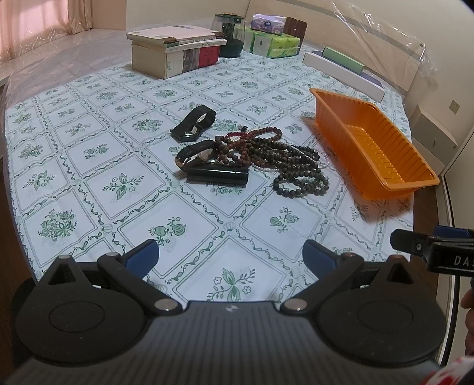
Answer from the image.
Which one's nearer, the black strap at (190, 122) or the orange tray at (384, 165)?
The black strap.
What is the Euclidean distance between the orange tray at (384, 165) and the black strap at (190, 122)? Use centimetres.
About 38.4 centimetres.
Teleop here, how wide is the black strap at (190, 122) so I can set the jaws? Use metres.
About 0.036 metres.
